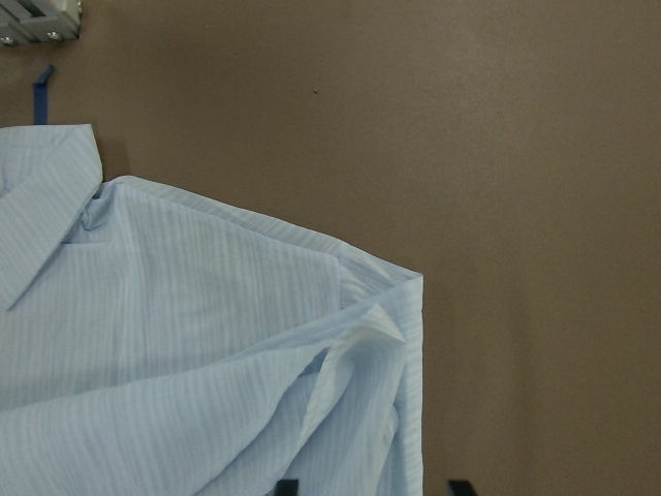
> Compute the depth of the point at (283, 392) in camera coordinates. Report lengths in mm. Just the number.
260
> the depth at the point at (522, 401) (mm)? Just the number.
253
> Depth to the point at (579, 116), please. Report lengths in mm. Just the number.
276
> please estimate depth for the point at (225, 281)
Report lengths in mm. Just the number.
281
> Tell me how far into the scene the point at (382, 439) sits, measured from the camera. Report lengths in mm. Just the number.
248
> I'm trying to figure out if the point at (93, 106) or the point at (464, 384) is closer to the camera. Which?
point at (464, 384)
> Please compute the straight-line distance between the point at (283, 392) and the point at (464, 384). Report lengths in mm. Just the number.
98
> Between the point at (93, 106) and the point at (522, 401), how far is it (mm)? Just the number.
314
